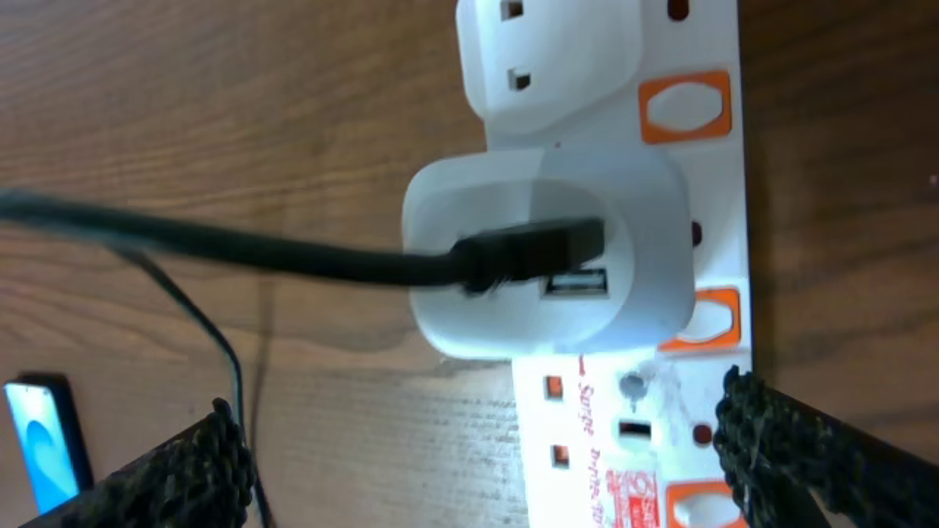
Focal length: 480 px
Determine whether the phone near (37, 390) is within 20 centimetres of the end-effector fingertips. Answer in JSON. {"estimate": false}
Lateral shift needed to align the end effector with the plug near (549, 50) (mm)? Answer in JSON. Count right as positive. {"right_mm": 21}
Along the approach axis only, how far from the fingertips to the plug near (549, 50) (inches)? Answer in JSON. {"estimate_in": 2.4}
